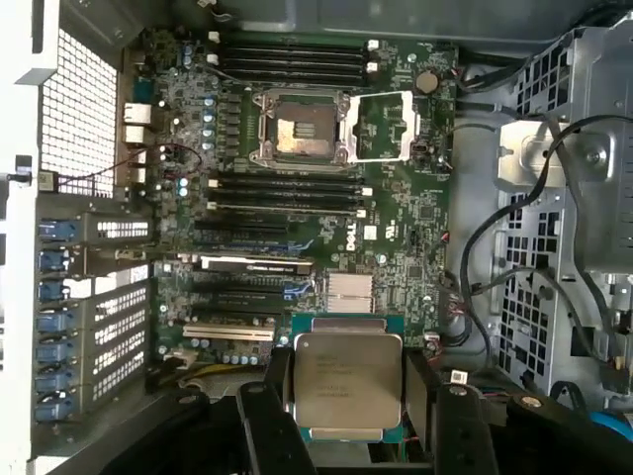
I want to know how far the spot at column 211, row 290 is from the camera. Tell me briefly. Roughly 38.2 centimeters.
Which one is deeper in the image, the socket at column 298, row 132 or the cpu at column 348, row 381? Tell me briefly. It would be the socket.
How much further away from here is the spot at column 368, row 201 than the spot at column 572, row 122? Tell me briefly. It's 8.2 centimeters deeper.
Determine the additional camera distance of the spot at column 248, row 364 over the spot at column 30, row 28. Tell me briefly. 14.5 centimeters more distance.
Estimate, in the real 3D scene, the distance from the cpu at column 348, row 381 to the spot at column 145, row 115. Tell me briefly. Close to 30.5 centimeters.
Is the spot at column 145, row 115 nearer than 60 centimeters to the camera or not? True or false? true
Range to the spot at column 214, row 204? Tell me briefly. I'd estimate 35.9 centimeters.
